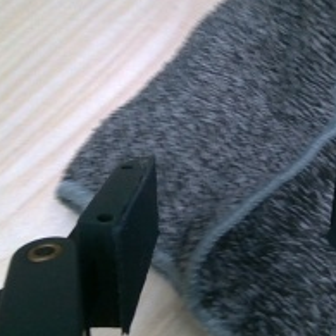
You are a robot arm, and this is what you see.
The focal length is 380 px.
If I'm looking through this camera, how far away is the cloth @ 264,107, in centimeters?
14.7 cm from the camera.
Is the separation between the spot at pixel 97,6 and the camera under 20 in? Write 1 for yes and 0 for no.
1
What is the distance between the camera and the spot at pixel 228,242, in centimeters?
Looks like 13.0 cm.
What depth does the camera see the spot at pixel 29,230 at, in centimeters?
14.5 cm.
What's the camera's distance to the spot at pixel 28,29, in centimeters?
18.7 cm, roughly.
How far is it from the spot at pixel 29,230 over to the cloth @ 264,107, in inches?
Looks like 4.0 in.
